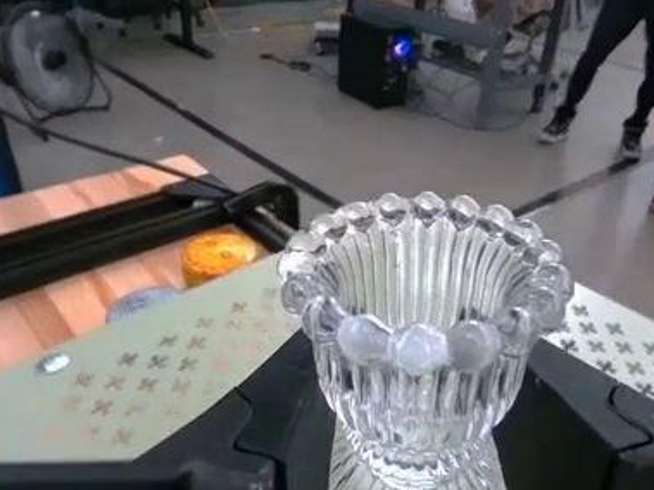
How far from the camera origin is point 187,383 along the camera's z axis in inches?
7.81

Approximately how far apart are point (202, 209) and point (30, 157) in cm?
243.7

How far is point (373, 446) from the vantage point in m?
0.093

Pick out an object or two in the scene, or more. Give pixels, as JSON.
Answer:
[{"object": "clear ribbed cup", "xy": [418, 349]}]

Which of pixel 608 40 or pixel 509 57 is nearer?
pixel 608 40

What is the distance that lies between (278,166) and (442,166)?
0.781 meters

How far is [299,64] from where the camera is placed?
3976mm

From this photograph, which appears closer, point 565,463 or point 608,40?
point 565,463

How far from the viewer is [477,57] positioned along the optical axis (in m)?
3.280

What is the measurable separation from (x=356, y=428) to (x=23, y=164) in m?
2.855

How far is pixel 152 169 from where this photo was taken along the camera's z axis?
680 millimetres

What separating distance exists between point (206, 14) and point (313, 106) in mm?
1910

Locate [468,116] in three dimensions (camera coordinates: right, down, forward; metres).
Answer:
(0.812, -0.735, 3.170)

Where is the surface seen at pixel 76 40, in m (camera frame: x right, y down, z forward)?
(-1.296, -1.064, 3.005)

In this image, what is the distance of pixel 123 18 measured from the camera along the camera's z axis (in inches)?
153.85

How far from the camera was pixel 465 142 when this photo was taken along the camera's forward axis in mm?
2933

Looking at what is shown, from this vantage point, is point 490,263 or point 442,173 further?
point 442,173

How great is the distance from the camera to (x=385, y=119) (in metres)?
3.160
